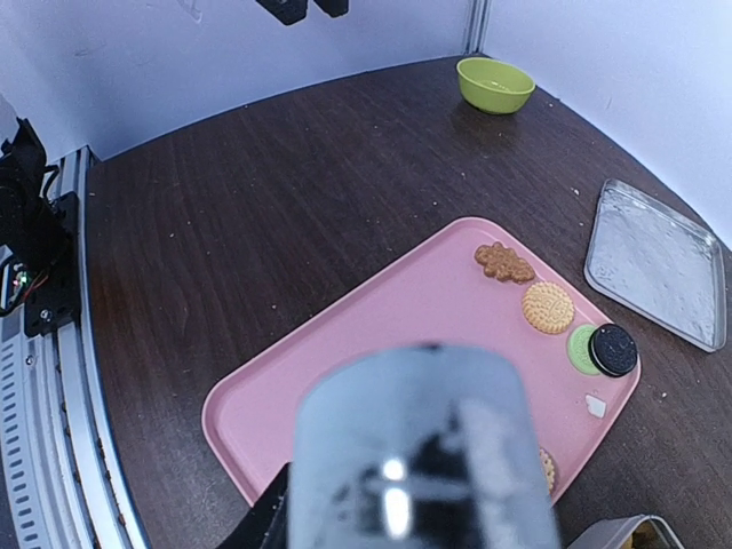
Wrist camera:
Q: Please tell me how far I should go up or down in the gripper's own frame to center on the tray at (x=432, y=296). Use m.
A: down by 0.059
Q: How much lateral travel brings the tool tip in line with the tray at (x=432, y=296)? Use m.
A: right by 0.048
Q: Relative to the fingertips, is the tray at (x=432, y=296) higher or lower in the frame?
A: higher
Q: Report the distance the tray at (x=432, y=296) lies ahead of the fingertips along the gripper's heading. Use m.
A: 0.220
